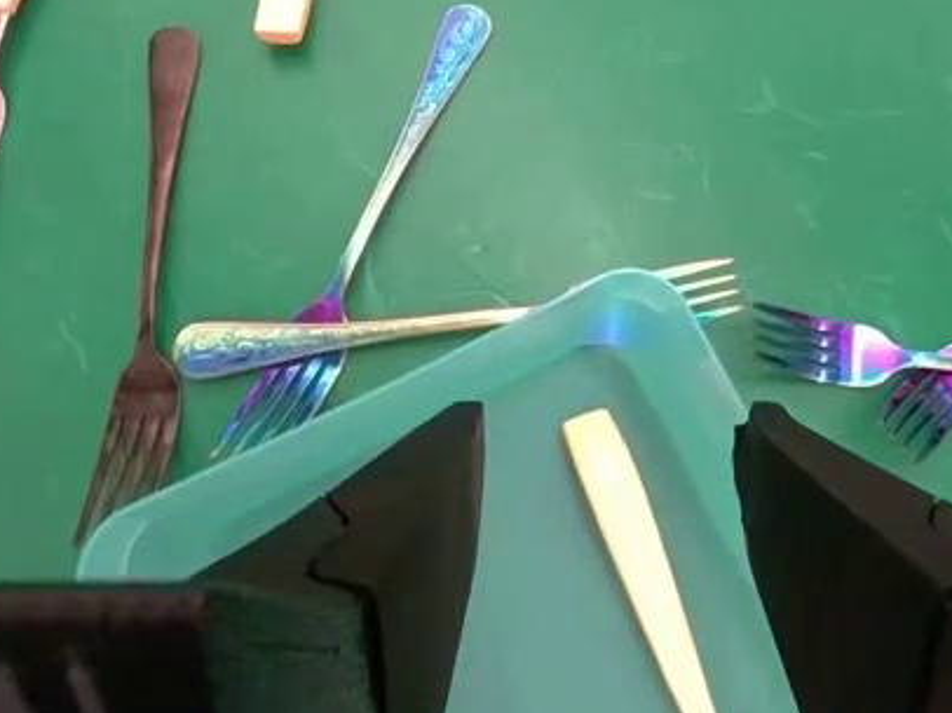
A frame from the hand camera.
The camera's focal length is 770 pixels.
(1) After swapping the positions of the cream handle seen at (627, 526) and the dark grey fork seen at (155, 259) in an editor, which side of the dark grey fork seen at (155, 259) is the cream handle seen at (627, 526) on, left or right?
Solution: left
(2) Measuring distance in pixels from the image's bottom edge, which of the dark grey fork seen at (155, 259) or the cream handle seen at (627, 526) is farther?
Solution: the dark grey fork
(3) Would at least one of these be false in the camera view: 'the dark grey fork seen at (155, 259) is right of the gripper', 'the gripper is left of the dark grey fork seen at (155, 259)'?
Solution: yes
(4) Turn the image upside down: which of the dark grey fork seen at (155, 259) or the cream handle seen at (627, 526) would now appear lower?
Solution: the dark grey fork
